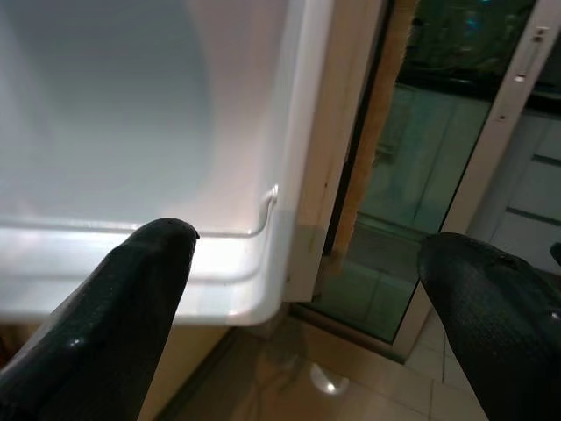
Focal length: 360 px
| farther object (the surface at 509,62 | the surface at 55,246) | The surface at 509,62. |
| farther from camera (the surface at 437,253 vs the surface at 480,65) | The surface at 480,65. |
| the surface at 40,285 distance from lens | 195mm. |
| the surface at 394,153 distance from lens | 876mm. |
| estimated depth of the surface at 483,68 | 784mm. |
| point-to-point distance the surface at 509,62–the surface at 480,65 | 78mm. |
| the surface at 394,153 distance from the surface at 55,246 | 800mm. |
